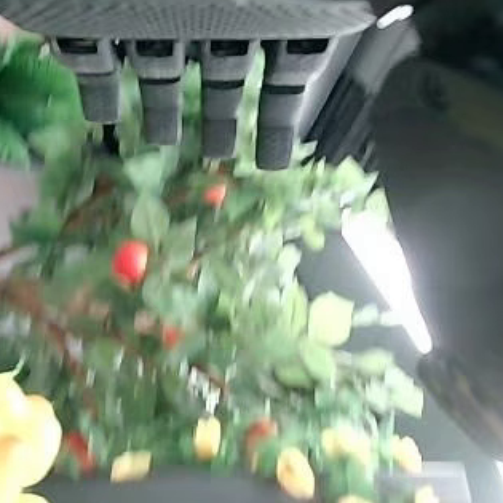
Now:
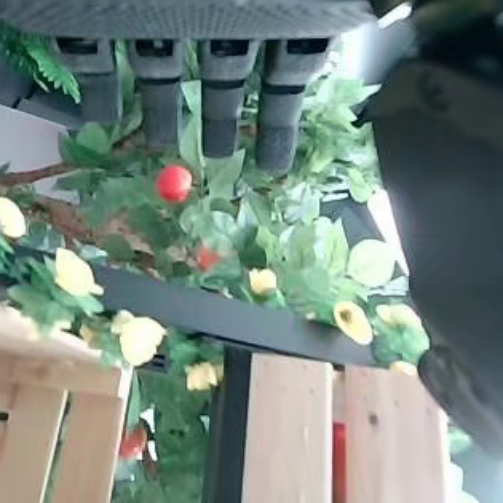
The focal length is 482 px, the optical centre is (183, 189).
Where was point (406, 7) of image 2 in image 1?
on the gripper
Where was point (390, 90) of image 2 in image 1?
on the gripper
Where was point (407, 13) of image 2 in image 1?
on the gripper
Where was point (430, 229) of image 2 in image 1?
on the gripper
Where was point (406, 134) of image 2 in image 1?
on the gripper
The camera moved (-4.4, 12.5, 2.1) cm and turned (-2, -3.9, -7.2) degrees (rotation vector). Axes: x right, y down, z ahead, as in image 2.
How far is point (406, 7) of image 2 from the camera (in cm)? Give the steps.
In image 1: it moves with the camera, so can't triangulate
Estimated depth: about 6.3 cm
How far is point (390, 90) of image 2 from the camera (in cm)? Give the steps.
In image 1: it moves with the camera, so can't triangulate
Estimated depth: about 7.2 cm
